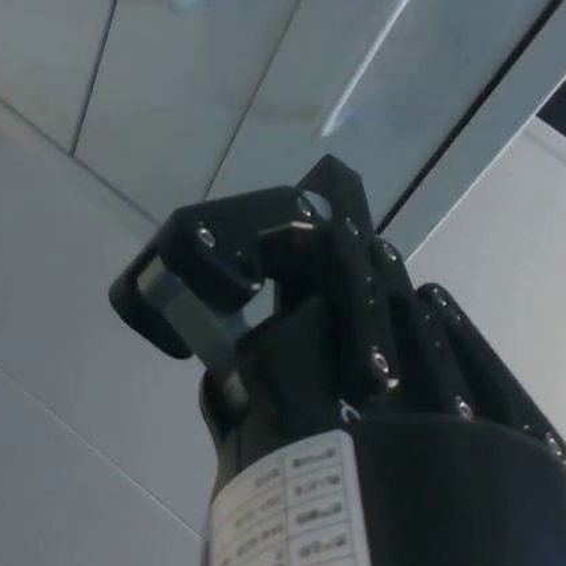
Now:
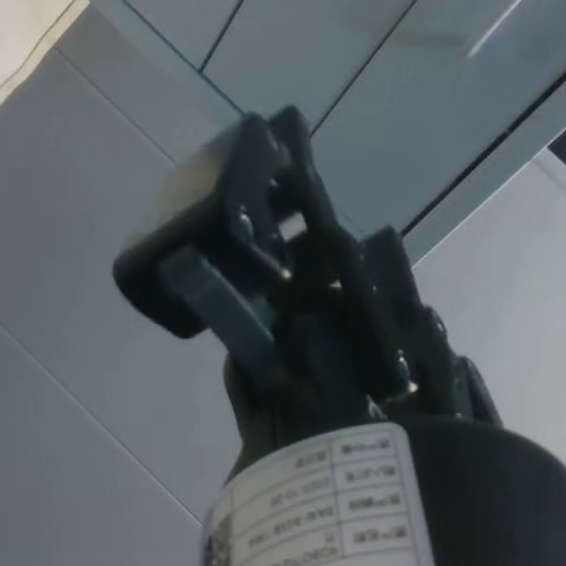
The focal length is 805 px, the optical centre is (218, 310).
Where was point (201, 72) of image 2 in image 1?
[72, 155]
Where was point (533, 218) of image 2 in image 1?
[531, 194]
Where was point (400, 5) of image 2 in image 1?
[251, 78]
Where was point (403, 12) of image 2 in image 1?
[255, 85]
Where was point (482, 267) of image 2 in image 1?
[483, 252]
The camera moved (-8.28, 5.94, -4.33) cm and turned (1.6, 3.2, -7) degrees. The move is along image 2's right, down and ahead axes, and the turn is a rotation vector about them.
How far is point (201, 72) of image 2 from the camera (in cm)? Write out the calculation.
In image 1: (72, 155)
Lens distortion: small
Corrected for the turn = (72, 155) rotated by (-1.6, -3.2, 7) degrees = (45, 157)
Disparity in x = 45 - 201 = -156 px
Pixels from centre = 45 - 218 = -173 px
Depth = (focal length * move right - pixels from centre * move ahead) / disparity = (805 * (-8.28) - (-173) * (-4.33)) / (-156) = (-6665.4 - 749.09) / (-156) = -7414.49 / (-156) = 47.5 cm
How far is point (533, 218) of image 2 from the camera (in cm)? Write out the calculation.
In image 1: (531, 194)
Lens distortion: small
Corrected for the turn = (531, 194) rotated by (-1.6, -3.2, 7) degrees = (490, 254)
Disparity in x = 490 - 533 = -43 px
Pixels from centre = 490 - 218 = 272 px
Depth = (focal length * move right - pixels from centre * move ahead) / disparity = (805 * (-8.28) - 272 * (-4.33)) / (-43) = (-6665.4 - (-1177.76)) / (-43) = -5487.64 / (-43) = 127.6 cm
